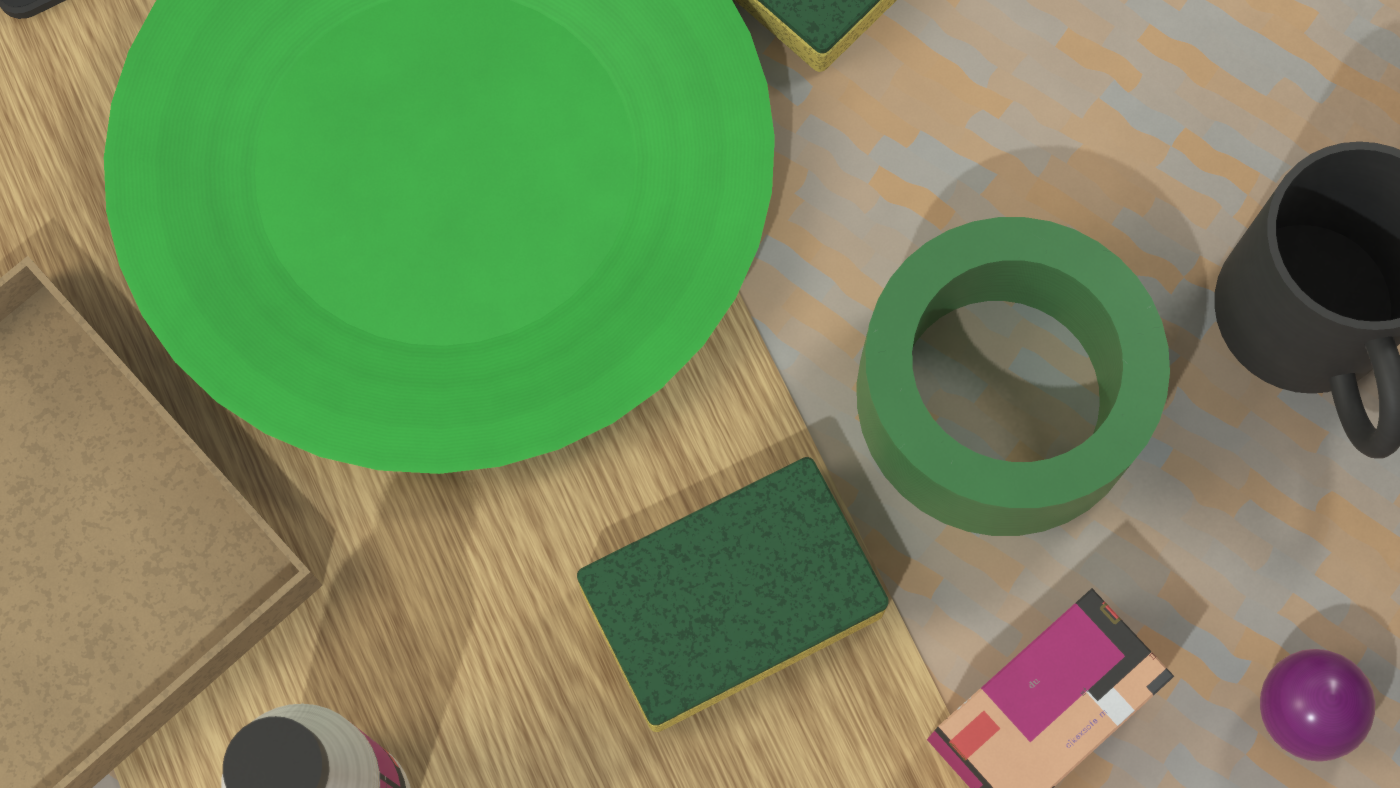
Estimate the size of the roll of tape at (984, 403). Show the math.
Physical span: about 11.7 cm
Opposite edges: (908, 499), (1107, 249)
Apparent span = sqrt((1107 - 908)^2 + (499 - 249)^2) = 320 px
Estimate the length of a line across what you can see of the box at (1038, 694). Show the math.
Physical span: about 4.1 cm
Opposite edges: (1009, 662), (1090, 752)
Apparent span = sqrt((1090 - 1009)^2 + (752 - 662)^2) = 121 px
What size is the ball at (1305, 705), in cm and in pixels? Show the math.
Physical span: about 3.9 cm
Opposite edges: (1260, 705), (1374, 705)
Apparent span = 1374 - 1260 = 114 px
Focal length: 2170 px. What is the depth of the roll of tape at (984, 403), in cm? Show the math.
Depth = focal length * physical span / apparent span = 2170 * 11.7 / 320 = 79.3 cm
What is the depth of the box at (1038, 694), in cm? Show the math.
Depth = focal length * physical span / apparent span = 2170 * 4.1 / 121 = 73.5 cm
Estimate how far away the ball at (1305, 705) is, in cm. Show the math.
Depth = focal length * physical span / apparent span = 2170 * 3.9 / 114 = 74.2 cm
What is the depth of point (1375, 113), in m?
0.860
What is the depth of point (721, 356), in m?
0.832
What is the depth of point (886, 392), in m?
0.779
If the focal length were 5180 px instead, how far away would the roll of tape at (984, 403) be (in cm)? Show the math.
Depth = focal length * physical span / apparent span = 5180 * 11.7 / 320 = 189.4 cm
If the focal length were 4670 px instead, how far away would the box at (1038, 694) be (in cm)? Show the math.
Depth = focal length * physical span / apparent span = 4670 * 4.1 / 121 = 158.2 cm
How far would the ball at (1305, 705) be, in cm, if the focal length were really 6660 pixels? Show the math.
Depth = focal length * physical span / apparent span = 6660 * 3.9 / 114 = 227.8 cm
